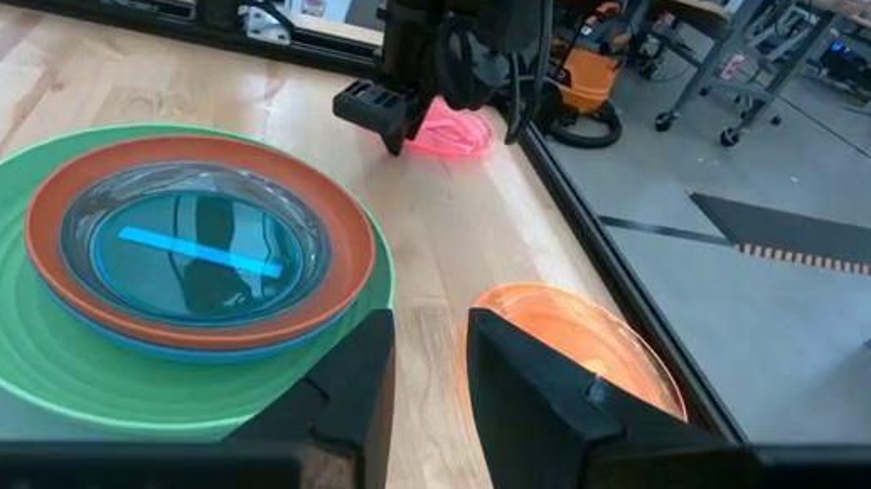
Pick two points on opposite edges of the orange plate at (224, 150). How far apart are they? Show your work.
True span ~ 18.8 cm
Edge pixels: (25, 230), (375, 254)
Apparent span = sqrt((375 - 25)**2 + (254 - 230)**2) = 351 px
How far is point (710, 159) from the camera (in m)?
3.229
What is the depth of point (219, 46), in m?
0.620
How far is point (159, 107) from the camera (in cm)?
49.4
